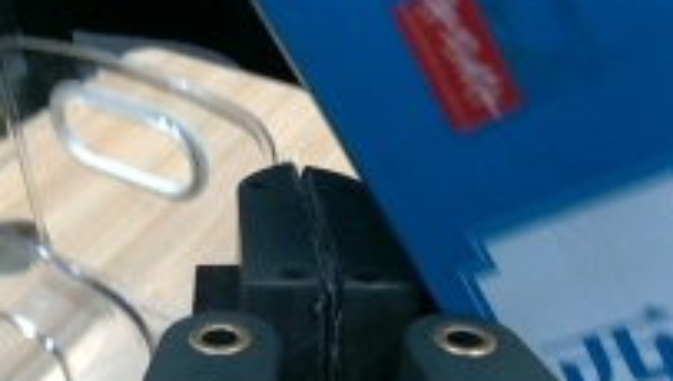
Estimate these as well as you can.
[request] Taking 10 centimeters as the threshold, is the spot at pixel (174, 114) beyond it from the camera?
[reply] yes
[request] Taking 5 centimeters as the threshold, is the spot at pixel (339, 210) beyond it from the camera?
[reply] yes
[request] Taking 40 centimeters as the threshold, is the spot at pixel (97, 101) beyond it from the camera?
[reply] no
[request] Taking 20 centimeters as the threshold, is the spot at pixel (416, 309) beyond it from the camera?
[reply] no
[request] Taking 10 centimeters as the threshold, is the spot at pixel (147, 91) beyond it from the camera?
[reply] yes
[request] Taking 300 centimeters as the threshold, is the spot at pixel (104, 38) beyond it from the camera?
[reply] no
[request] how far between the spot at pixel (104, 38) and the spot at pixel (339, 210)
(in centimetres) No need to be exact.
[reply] 161 centimeters
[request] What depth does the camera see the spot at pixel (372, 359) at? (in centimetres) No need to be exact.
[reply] 9 centimeters
